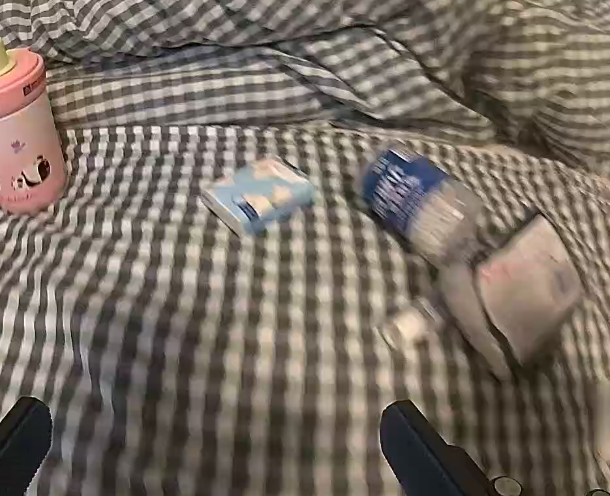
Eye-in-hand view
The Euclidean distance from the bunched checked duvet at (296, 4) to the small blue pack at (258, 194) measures 0.182 m.
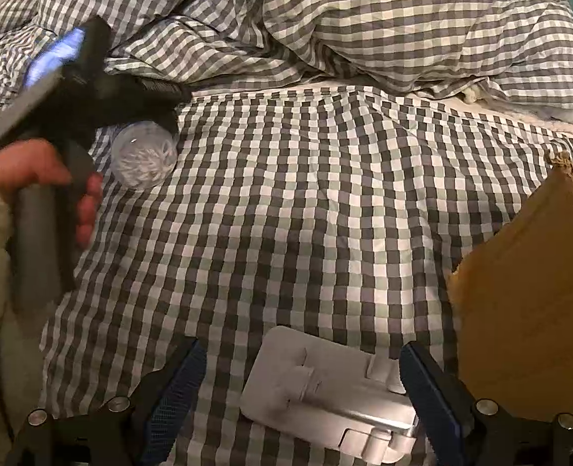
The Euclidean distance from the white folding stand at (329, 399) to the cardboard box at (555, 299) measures 0.133 m.
